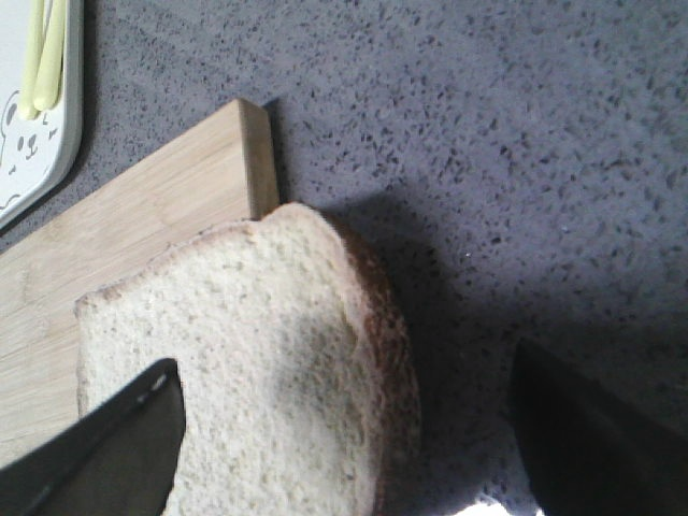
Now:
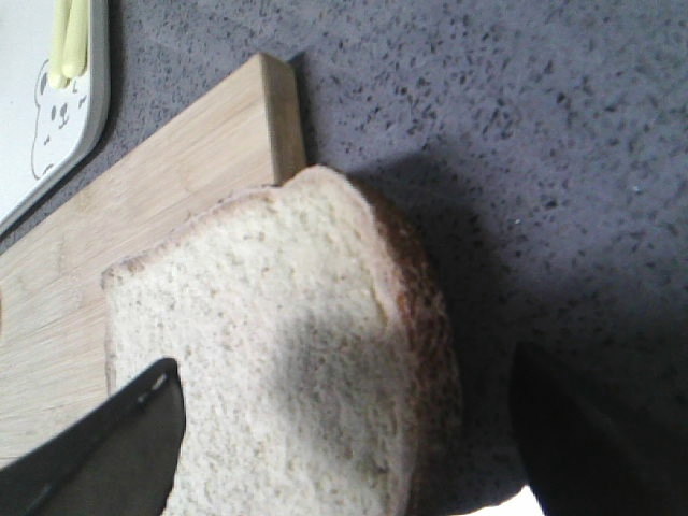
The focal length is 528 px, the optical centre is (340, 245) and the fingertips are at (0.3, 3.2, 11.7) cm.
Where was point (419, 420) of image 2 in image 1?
[384, 429]
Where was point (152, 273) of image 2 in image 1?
[128, 301]
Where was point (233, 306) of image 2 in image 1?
[211, 331]
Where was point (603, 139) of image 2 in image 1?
[538, 186]
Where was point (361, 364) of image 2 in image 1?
[332, 381]
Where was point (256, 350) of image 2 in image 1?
[232, 372]
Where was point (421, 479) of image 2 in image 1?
[386, 483]
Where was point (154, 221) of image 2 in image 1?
[128, 252]
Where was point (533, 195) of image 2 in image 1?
[481, 232]
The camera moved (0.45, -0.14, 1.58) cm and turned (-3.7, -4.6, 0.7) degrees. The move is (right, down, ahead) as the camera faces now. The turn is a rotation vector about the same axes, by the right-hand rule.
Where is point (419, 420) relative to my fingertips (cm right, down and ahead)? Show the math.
Same point in image 1: (384, 429)
Lens distortion: small
Corrected for the turn = (384, 429) rotated by (3.7, 4.6, -0.7) degrees = (428, 392)
Disparity in y = 392 - 420 = -28 px
Pixels from centre = 392 - 245 = 147 px
Depth = (focal length · move down - pixels from centre · move ahead) / disparity = (528 · (-0.14) - 147 · 1.58) / (-28) = (-73.92 - 232.26) / (-28) = -306.18 / (-28) = 10.9 cm
Right of the camera = (x - centre x) · depth / focal length = (419 - 340) · 10.9 / 528 = 1.6 cm
Down from the camera = (y - centre y) · depth / focal length = (420 - 245) · 10.9 / 528 = 3.6 cm
From the fingertips = (right, down, depth) - fingertips = (1.6, 3.6, 10.9) - (0.3, 3.2, 11.7) = (1.3, 0.4, -0.8) cm
Would closing now pinch that exact spot? yes
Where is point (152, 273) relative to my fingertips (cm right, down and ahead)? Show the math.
Same point in image 1: (128, 301)
Lens distortion: small
Corrected for the turn = (128, 301) rotated by (3.7, 4.6, -0.7) degrees = (177, 268)
Disparity in x = 177 - 152 = 25 px
Pixels from centre = 177 - 340 = -163 px
Depth = (focal length · move right - pixels from centre · move ahead) / disparity = (528 · 0.45 - (-163) · 1.58) / 25 = (237.6 - (-257.54)) / 25 = 495.14 / 25 = 19.8 cm
Right of the camera = (x - centre x) · depth / focal length = (152 - 340) · 19.8 / 528 = -7.0 cm
Down from the camera = (y - centre y) · depth / focal length = (273 - 245) · 19.8 / 528 = 1.1 cm
From the fingertips = (right, down, depth) - fingertips = (-7.0, 1.1, 19.8) - (0.3, 3.2, 11.7) = (-7.3, -2.1, 8.1) cm
Would closing now pinch that exact spot? no
